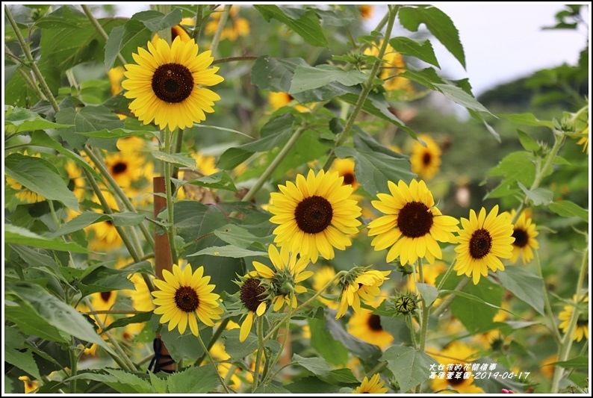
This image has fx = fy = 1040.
- What distance separates the broad green leaf at x=59, y=314 from the camera? Answer in m. Round it. Use a full sentence.
- Along the camera's viewing axis, the broad green leaf at x=59, y=314 is 1.1 metres out.
- What distance separates the dark brown flower center at x=172, y=83 from the camera? Answer in m. Round it. Use a full sentence.
- Along the camera's viewing axis, the dark brown flower center at x=172, y=83 is 1.3 metres out.
- What distance separates the point at x=402, y=311 from the camera? Answer in m. Round it. Use a full sentence.
- Along the camera's viewing axis, the point at x=402, y=311 is 1.3 metres out.
- What distance separates the green stem at x=364, y=87 from the camera? Answer in m. Round it. Use a full sentence.
- Along the camera's viewing axis, the green stem at x=364, y=87 is 1.4 metres out.
- What distance separates the brown wooden stake from the camera? Answer in m. Round it. Use a full sentence.
- Along the camera's viewing axis, the brown wooden stake is 1.4 metres out.
- What distance separates the point at x=85, y=116 from the camera? Answer in m. Round it. Use a full sentence.
- Along the camera's viewing axis, the point at x=85, y=116 is 1.4 metres out.
- As seen in the photo, which lies farther from the camera: the sunflower at x=171, y=84 or the green leaf at x=39, y=240? Use a full sentence.
- Of the sunflower at x=171, y=84 and the green leaf at x=39, y=240, the camera is farther from the sunflower.
- Check: the point at x=89, y=35 nearer than 2.4 metres to camera? Answer yes or no.
- yes
